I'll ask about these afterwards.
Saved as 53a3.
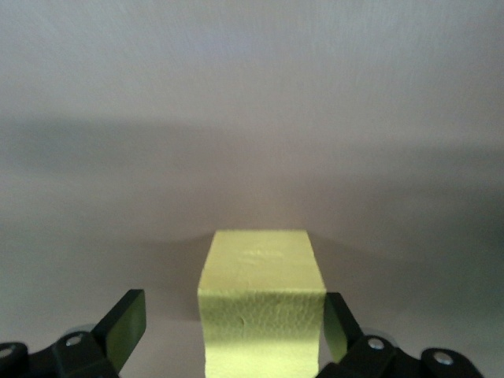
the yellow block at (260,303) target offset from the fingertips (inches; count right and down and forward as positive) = 0.5, -0.6, -1.0
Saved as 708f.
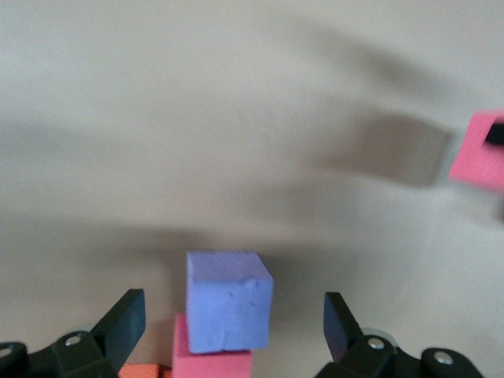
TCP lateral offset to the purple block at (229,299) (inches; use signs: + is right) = -0.3
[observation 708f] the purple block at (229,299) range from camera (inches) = 8.3
